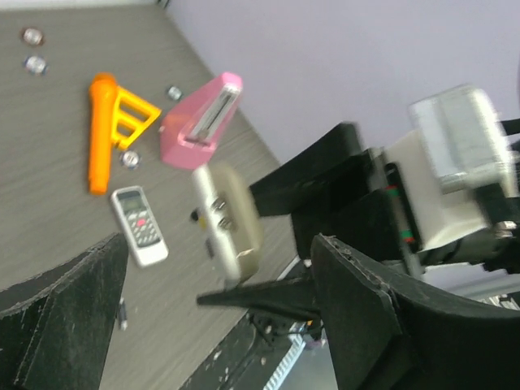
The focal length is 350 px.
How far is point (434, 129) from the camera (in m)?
0.140
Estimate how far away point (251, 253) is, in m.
0.188
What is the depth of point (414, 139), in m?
0.181
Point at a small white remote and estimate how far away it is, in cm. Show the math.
Position in the image: (140, 237)
Opposite edges: (123, 187), (155, 264)
Size in the image = √((155 − 123)² + (264 − 187)²) = 83 px
True size ≈ 13.9 cm
Depth = focal length × true size / size in the image = 350 × 13.9 / 83 = 58.6 cm
